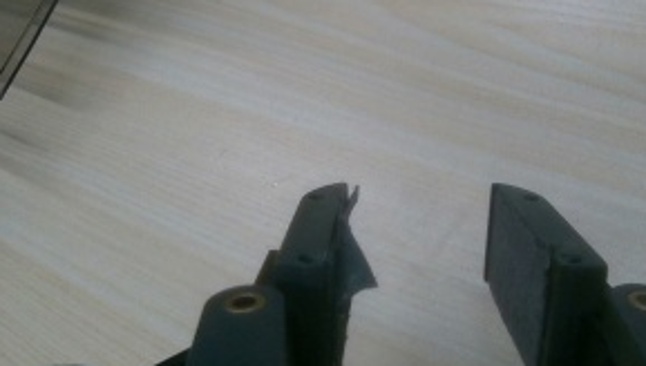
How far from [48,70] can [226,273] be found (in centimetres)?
13.9

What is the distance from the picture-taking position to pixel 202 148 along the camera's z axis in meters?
0.18

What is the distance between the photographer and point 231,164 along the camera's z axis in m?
0.18

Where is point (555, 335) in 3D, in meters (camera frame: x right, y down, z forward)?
(0.034, 0.023, 0.068)

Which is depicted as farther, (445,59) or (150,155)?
(150,155)

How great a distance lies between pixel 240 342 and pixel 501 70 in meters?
0.14

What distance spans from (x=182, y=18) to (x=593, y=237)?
18.5 cm

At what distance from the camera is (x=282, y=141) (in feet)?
0.57

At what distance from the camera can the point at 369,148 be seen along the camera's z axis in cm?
16.4

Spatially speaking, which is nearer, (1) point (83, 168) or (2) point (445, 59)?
(2) point (445, 59)

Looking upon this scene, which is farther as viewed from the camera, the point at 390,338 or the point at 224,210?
the point at 224,210

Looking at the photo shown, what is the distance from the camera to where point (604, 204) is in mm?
132

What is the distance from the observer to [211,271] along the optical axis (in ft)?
0.53

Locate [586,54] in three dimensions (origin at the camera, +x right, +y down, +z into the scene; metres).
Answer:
(0.088, -0.043, 0.154)

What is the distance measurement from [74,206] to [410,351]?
136mm

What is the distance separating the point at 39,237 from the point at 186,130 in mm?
66

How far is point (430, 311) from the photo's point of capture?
0.14 metres

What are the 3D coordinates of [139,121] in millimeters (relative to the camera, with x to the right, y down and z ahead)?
(-71, -24, 200)

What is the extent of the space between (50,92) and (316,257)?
19.3 cm

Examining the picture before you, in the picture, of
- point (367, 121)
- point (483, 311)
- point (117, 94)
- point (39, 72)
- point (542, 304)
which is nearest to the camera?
point (542, 304)

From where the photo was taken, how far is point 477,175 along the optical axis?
148mm

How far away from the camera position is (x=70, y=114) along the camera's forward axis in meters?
0.21

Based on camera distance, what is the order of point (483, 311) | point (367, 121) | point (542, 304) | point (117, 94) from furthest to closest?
point (117, 94), point (367, 121), point (483, 311), point (542, 304)
